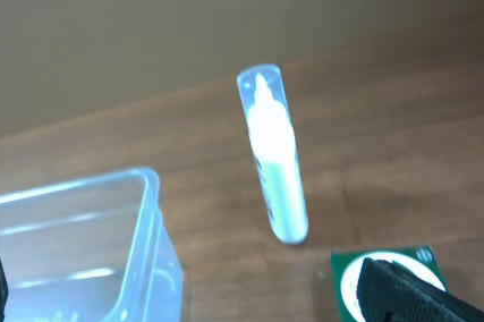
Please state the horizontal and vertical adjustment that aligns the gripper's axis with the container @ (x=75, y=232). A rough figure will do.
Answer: 10 centimetres left / 13 centimetres down
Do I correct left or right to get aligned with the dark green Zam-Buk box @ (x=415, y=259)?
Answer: right
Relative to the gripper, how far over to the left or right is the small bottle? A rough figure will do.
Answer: 5 centimetres right
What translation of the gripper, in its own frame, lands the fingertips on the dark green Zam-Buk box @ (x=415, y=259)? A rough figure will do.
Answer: 14 centimetres right / 9 centimetres down / 11 centimetres forward
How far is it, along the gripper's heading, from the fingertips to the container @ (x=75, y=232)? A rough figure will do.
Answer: roughly 18 centimetres
